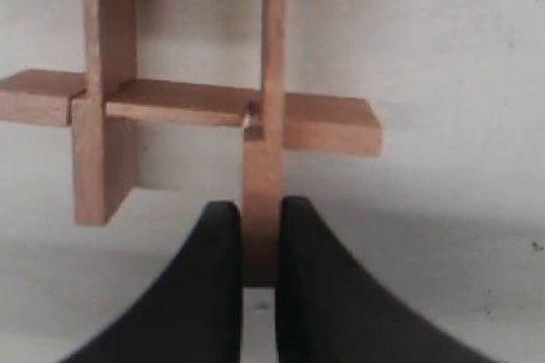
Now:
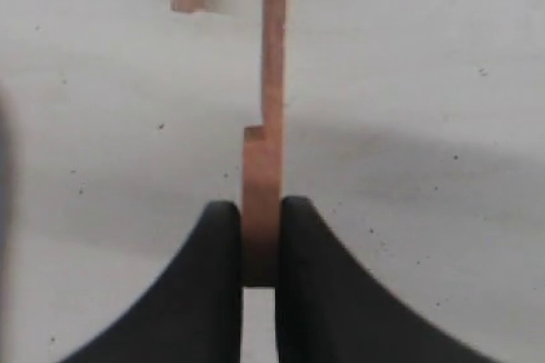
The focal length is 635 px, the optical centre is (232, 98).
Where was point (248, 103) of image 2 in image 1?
hidden
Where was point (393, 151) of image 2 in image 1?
hidden
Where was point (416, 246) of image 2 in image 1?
out of view
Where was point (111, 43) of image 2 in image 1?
[11, 245]
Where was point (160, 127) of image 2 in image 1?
hidden
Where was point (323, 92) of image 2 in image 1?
hidden
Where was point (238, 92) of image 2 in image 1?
hidden
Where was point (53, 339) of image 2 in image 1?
out of view
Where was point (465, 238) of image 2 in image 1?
out of view
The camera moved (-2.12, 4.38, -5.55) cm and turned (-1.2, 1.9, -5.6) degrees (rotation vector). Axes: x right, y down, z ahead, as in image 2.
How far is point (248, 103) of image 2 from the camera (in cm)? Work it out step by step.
Match in image 1: hidden, so can't triangulate
Depth by eye ≈ 20.6 cm
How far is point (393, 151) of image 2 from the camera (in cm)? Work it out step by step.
Match in image 1: hidden, so can't triangulate
Depth by eye ≈ 20.6 cm
